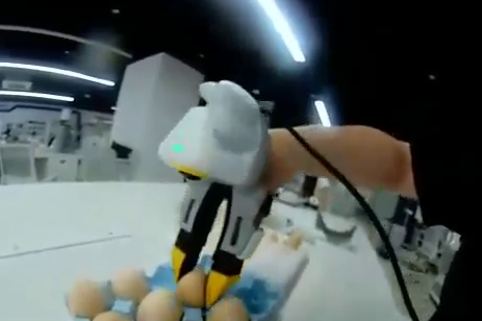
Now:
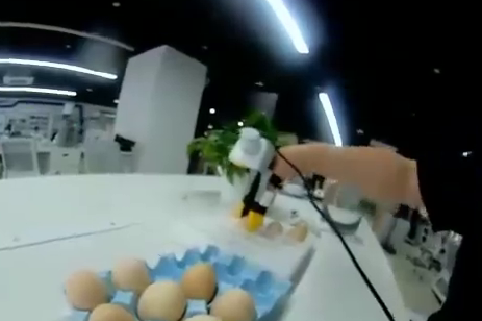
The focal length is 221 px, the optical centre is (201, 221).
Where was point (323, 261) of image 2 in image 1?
[317, 268]
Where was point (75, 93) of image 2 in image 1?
[73, 99]
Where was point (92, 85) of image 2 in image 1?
[89, 92]
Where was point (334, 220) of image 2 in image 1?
[329, 228]
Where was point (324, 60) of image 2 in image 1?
[320, 68]
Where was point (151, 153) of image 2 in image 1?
[148, 161]
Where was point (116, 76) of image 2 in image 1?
[113, 83]
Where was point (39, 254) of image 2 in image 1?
[38, 262]
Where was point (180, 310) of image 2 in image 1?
[177, 317]
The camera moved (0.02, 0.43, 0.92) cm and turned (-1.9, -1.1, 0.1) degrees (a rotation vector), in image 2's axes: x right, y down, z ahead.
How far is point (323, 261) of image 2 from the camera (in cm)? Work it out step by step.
In image 1: (317, 268)
Lens distortion: too large to triangulate
Estimated depth ≈ 45.0 cm
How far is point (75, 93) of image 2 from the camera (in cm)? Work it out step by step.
In image 1: (73, 99)
Lens distortion: too large to triangulate
Estimated depth ≈ 343.3 cm
